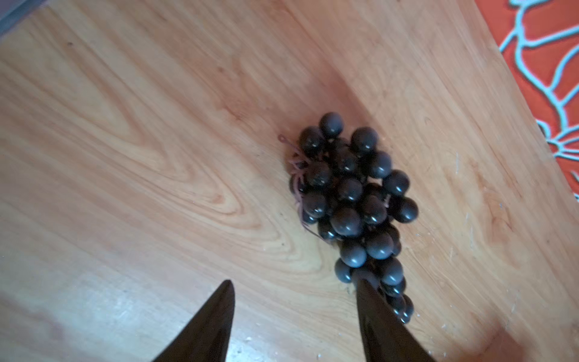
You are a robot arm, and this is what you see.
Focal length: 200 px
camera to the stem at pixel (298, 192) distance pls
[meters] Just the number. 0.142
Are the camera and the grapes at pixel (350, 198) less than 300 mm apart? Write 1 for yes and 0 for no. 1
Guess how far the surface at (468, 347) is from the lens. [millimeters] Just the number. 254
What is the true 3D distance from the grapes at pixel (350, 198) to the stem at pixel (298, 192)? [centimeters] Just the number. 3.5
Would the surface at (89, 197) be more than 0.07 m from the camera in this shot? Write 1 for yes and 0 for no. 1
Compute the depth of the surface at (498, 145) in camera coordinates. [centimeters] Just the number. 26.1
